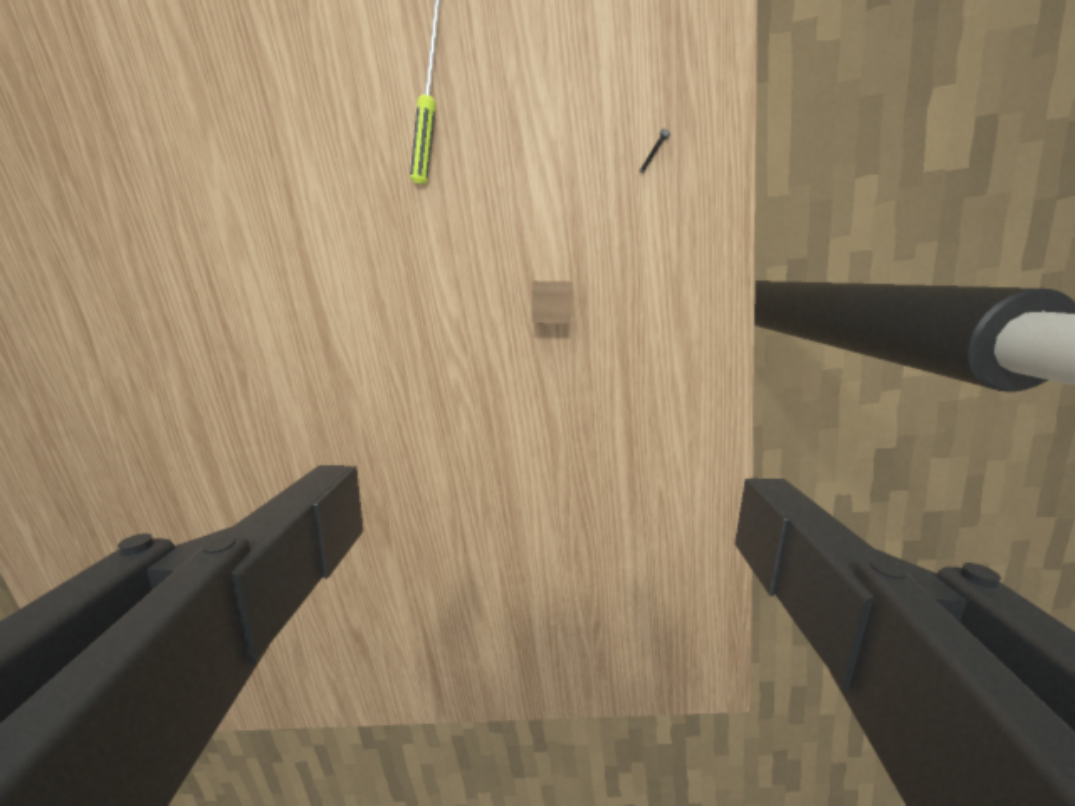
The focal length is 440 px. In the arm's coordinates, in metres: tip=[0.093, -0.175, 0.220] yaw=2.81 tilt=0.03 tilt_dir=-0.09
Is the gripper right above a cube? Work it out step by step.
Cube: pixel (551, 301)
Going straight down, the gripper lands at: (560, 339)
Offset right in the image ~ -0.009 m
Offset up in the image ~ 0.037 m
Image right, in the arm's axes = (cos(yaw), sin(yaw)) = (cos(2.81), sin(2.81)) = (-0.946, 0.326)
Image up, in the arm's axes = (-sin(yaw), cos(yaw)) = (-0.326, -0.946)
Move = offset right * image right + offset up * image up = -0.009 * (-0.946, 0.326) + 0.037 * (-0.326, -0.946) = (-0.004, -0.038) m
Goal = tip + move = (0.093, -0.175) + (-0.004, -0.038) = (0.089, -0.213) m
Length of the move = sqrt((-0.004)**2 + (-0.038)**2) = 0.038 m
Lined up (within 0.02 m)? 0.038 >= 0.02, so no
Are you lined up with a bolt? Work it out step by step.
Bolt: pixel (664, 135)
Going straight down, the gripper lands at: (560, 339)
Offset right in the image ~ 0.081 m
Offset up in the image ~ 0.172 m
Image right, in the arm's axes = (cos(yaw), sin(yaw)) = (cos(2.81), sin(2.81)) = (-0.946, 0.326)
Image up, in the arm's axes = (-sin(yaw), cos(yaw)) = (-0.326, -0.946)
Move = offset right * image right + offset up * image up = 0.081 * (-0.946, 0.326) + 0.172 * (-0.326, -0.946) = (-0.133, -0.136) m
Goal = tip + move = (0.093, -0.175) + (-0.133, -0.136) = (-0.040, -0.311) m
Length of the move = sqrt((-0.133)**2 + (-0.136)**2) = 0.190 m
Lined up (within 0.02 m)? 0.190 >= 0.02, so no
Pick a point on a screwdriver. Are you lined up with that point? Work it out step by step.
Screwdriver: pixel (425, 118)
Going straight down, the gripper lands at: (560, 339)
Offset right in the image ~ -0.116 m
Offset up in the image ~ 0.181 m
Image right, in the arm's axes = (cos(yaw), sin(yaw)) = (cos(2.81), sin(2.81)) = (-0.946, 0.326)
Image up, in the arm's axes = (-sin(yaw), cos(yaw)) = (-0.326, -0.946)
Move = offset right * image right + offset up * image up = -0.116 * (-0.946, 0.326) + 0.181 * (-0.326, -0.946) = (0.051, -0.209) m
Goal = tip + move = (0.093, -0.175) + (0.051, -0.209) = (0.144, -0.384) m
Length of the move = sqrt(0.051**2 + (-0.209)**2) = 0.215 m
Lined up (within 0.02 m)? 0.215 >= 0.02, so no
